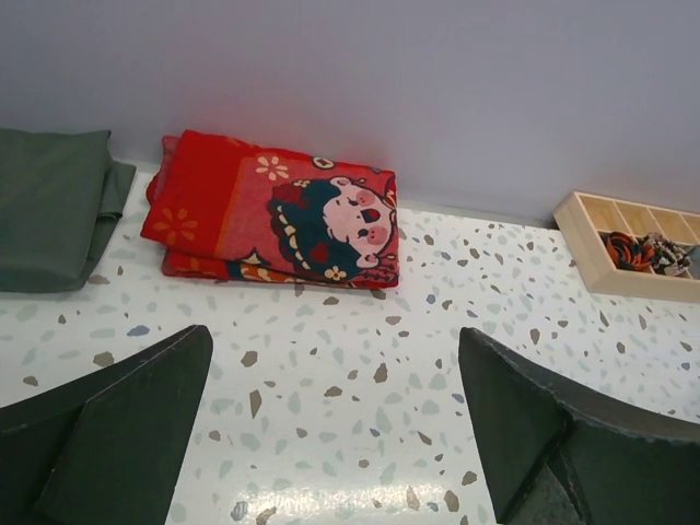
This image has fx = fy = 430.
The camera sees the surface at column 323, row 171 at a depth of 0.557 m.
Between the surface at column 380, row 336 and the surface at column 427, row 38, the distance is 0.334 m.
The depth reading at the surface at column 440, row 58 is 0.482 m.
